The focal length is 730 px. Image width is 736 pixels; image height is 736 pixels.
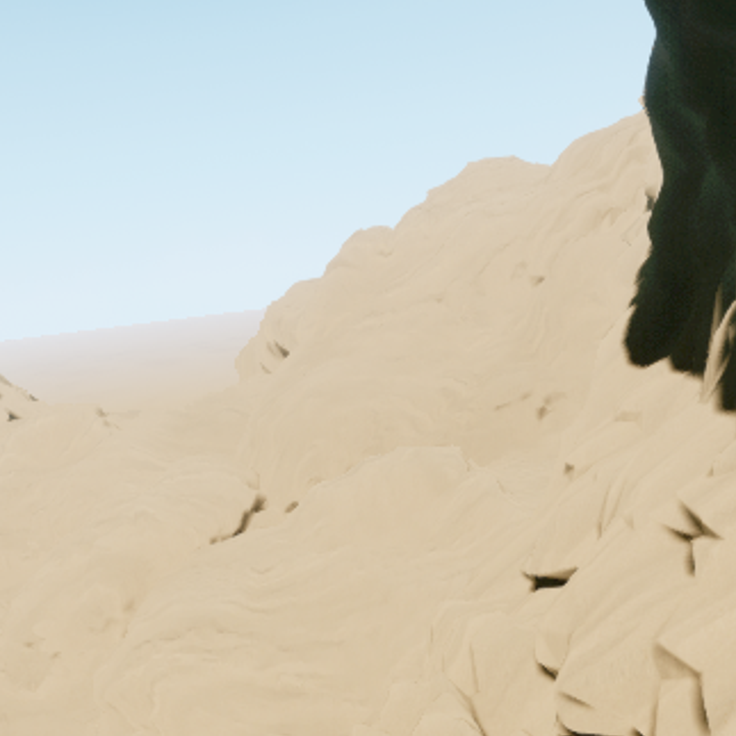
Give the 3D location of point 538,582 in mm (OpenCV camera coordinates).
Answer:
(2917, 3749, 12433)

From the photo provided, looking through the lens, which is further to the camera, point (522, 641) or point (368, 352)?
point (368, 352)

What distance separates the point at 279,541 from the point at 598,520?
910 inches

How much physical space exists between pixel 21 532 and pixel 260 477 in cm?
1622

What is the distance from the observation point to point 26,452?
47638mm

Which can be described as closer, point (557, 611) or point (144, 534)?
point (557, 611)

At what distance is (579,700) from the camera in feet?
24.2

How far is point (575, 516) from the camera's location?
11411 millimetres

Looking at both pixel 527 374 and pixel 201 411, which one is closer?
pixel 527 374

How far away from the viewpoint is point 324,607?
92.6ft

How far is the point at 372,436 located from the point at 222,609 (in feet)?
42.2

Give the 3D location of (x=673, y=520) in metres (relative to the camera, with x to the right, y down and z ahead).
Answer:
(3.40, 1.78, 8.38)

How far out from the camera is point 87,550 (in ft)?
117

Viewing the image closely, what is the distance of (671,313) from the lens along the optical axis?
1473 centimetres

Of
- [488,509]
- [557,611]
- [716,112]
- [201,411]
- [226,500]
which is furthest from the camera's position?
[201,411]

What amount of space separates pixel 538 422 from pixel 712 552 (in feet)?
102

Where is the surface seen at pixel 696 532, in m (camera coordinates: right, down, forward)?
(3.50, 1.82, 8.02)

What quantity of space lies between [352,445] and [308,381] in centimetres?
463

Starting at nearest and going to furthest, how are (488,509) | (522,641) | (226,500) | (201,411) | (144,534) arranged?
(522,641) → (488,509) → (144,534) → (226,500) → (201,411)

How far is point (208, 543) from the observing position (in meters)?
35.1

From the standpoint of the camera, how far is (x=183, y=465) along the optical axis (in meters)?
39.4

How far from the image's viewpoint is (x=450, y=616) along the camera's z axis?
502 inches

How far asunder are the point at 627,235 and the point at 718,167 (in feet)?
29.3
